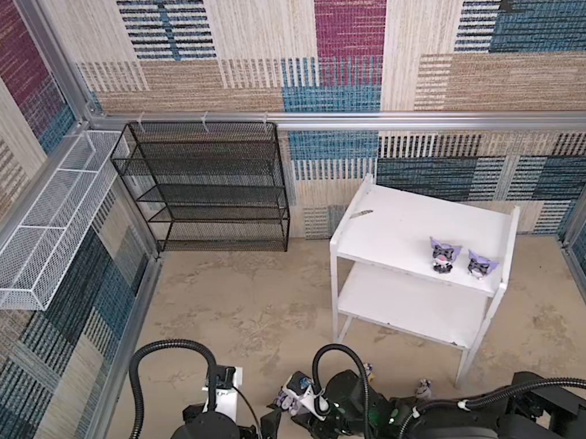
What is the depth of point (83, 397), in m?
0.938
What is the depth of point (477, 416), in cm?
54.3
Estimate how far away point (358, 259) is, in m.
0.744
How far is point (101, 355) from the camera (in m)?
1.006
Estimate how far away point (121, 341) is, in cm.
109.6
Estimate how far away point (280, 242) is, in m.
1.076
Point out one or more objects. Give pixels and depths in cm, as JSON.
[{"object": "purple hood Kuromi figure", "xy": [478, 266], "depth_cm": 68.0}, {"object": "white wire mesh basket", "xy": [69, 204], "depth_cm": 82.3}, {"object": "black wire mesh shelf", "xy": [201, 193], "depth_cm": 114.0}]
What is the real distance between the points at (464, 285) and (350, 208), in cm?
24.5
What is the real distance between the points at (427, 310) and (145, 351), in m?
0.561
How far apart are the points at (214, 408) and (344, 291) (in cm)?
40.9
